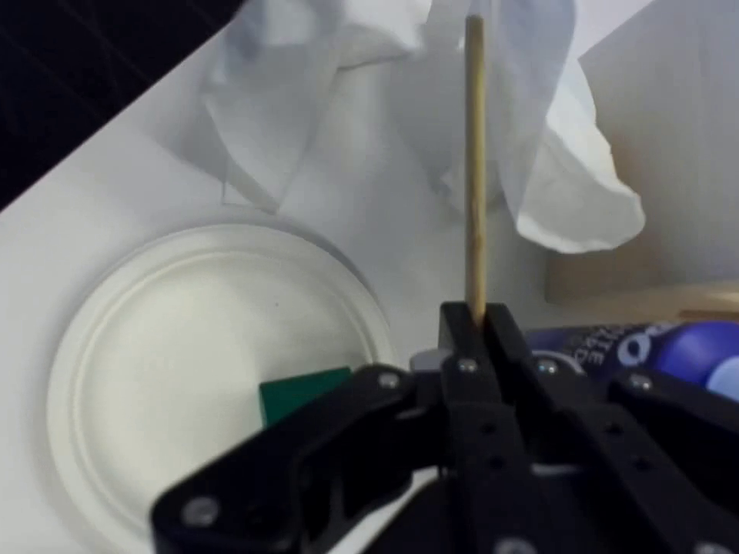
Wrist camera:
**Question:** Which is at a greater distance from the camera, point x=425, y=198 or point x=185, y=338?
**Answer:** Depth comparison of point x=425, y=198 and point x=185, y=338: the farther is point x=425, y=198.

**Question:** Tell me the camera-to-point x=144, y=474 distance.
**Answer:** Point x=144, y=474 sits 25.2 centimetres from the camera.

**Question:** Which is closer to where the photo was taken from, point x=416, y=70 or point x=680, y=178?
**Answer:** Comparing point x=416, y=70 and point x=680, y=178, the smaller distance from the camera belongs to point x=680, y=178.

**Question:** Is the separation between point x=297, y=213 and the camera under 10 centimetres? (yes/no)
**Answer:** no

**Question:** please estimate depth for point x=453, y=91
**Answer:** Point x=453, y=91 has a depth from the camera of 32.8 centimetres.

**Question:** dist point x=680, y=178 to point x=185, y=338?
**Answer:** The straight-line distance between point x=680, y=178 and point x=185, y=338 is 23.7 centimetres.

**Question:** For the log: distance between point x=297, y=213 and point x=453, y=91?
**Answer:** The 3D distance between point x=297, y=213 and point x=453, y=91 comes to 12.0 centimetres.

